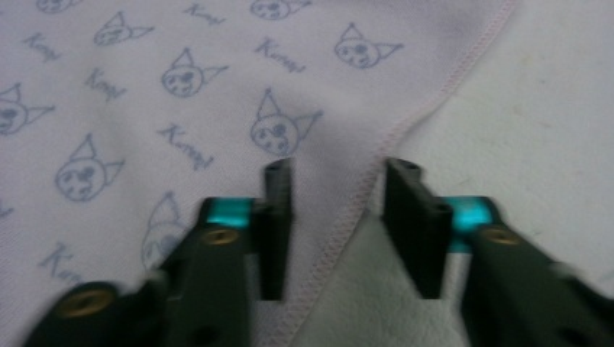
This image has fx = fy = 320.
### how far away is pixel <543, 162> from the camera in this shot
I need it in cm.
About 11.6 centimetres

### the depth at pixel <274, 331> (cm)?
About 8.1 centimetres

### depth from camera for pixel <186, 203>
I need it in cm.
About 9.9 centimetres

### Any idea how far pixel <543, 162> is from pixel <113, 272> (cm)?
About 15.0 centimetres

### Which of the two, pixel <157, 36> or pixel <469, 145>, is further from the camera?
Pixel <157, 36>

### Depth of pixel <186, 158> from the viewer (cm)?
About 11.0 centimetres

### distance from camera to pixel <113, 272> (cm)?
About 9.1 centimetres

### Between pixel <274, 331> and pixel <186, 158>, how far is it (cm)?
About 6.4 centimetres

